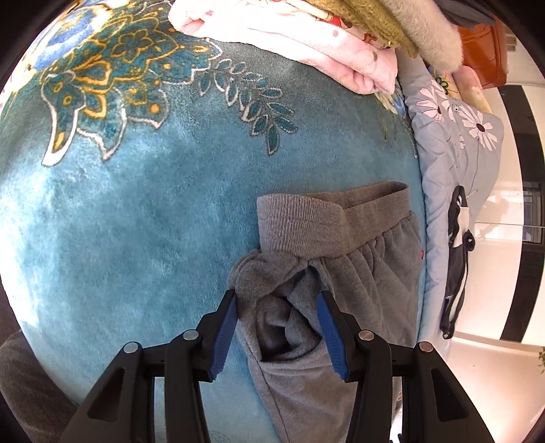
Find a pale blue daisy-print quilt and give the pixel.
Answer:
[453, 143]

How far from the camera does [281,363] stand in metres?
0.13

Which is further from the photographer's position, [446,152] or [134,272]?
[446,152]

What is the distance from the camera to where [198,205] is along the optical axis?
0.13 metres

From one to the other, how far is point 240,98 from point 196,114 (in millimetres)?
42

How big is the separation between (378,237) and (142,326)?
0.801 feet

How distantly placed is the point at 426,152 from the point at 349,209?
33.4 centimetres

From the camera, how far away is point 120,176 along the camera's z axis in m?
0.10

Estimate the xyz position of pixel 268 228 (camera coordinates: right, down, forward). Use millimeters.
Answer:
(-4, -7, 135)

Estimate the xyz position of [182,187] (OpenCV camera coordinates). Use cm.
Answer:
(-6.0, -3.4, 12.3)

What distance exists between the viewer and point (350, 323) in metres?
0.09

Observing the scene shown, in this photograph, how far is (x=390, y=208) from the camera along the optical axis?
235 mm

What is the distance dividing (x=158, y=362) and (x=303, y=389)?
0.547 feet

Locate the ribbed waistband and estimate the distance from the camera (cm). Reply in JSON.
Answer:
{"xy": [307, 222], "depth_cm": 13.7}

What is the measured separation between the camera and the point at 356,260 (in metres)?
0.18

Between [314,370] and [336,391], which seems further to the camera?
[336,391]

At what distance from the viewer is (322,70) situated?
18.7cm

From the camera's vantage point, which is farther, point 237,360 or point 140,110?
point 237,360

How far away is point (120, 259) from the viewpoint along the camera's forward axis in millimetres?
102

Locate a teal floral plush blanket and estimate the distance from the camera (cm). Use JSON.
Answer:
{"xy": [136, 204], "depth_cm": 10.7}
